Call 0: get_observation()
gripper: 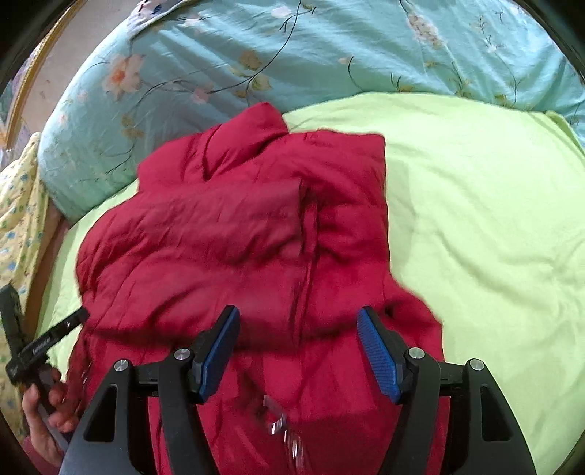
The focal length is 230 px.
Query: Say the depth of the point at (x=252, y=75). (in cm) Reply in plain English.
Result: The point at (x=252, y=75) sits about 27.4 cm away.
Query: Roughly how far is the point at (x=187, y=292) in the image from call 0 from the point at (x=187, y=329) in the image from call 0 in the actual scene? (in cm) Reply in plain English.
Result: Roughly 2.7 cm.
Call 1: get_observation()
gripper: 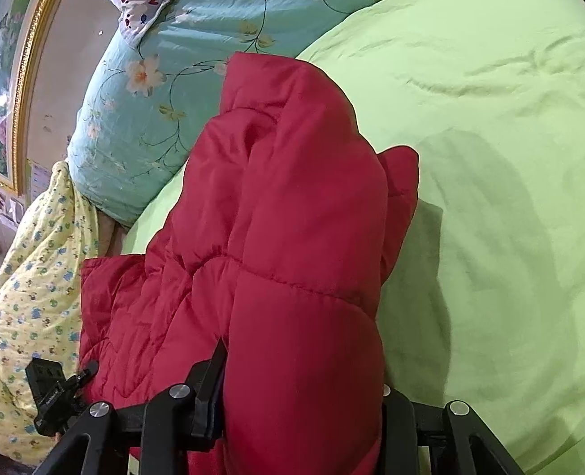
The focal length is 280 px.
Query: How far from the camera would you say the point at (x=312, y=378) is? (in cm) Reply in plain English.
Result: Estimated at 6.8 cm.
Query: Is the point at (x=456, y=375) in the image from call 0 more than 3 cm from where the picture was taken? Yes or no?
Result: Yes.
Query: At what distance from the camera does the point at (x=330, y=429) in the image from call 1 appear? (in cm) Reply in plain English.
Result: Estimated at 6.3 cm.
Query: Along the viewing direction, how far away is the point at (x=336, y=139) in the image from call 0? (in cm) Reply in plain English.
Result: The depth is 18.3 cm.
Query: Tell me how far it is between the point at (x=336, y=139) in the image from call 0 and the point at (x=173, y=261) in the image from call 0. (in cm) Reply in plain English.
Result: roughly 17.3 cm
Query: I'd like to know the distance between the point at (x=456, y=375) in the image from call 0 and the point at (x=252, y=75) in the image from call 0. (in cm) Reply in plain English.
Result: About 41.2 cm, straight-line.
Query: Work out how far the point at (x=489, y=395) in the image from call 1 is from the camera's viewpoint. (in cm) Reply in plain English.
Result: Roughly 9.9 cm.
